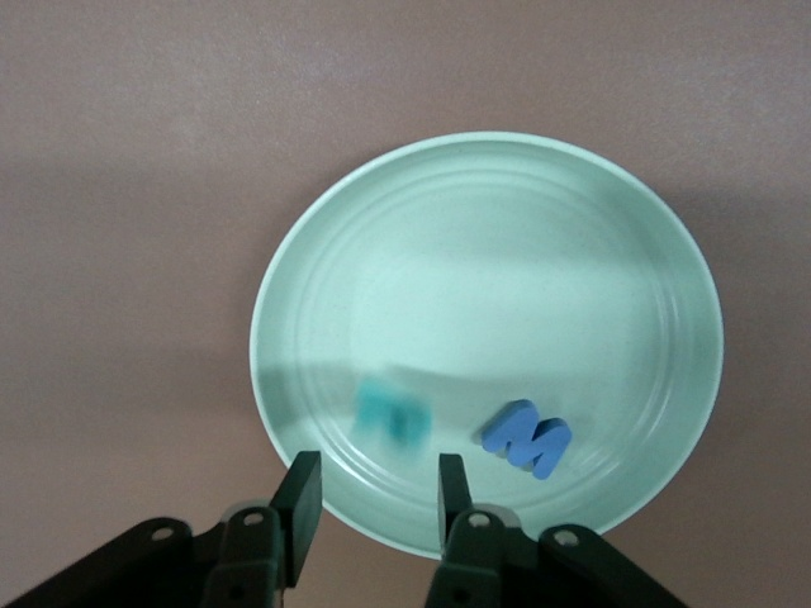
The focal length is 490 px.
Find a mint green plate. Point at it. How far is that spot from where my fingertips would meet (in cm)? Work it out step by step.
Where the fingertips would meet: pixel (378, 495), depth ≈ 16.4 cm
Mint green plate: pixel (479, 271), depth ≈ 22.0 cm
Ahead = object depth − fingertip depth = 22.0 − 16.4 = 5.6 cm
Right of the fingertips ≈ 4.2 cm
Down from the fingertips ≈ -7.9 cm
Straight-line distance = √(ahead² + right² + down²) = √(5.6² + 4.2² + (-7.9)²) = 10.6 cm
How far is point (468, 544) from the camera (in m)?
0.107
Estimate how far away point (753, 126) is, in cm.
20.0
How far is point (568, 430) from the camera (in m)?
0.234
